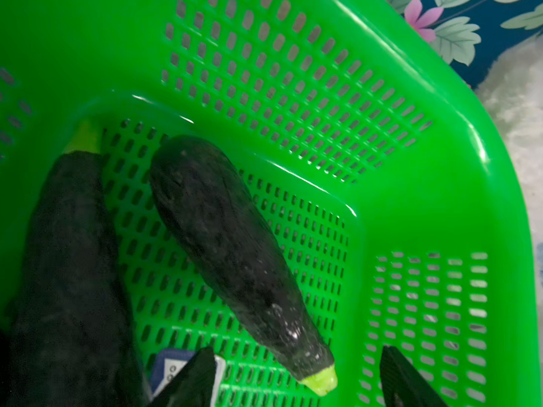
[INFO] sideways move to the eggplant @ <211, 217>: left: 3.9 centimetres
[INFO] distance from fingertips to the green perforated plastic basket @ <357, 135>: 11.1 centimetres
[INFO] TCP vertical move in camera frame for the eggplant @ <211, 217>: up
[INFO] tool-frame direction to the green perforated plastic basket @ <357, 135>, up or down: up
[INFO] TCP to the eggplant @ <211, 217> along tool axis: 3.4 centimetres
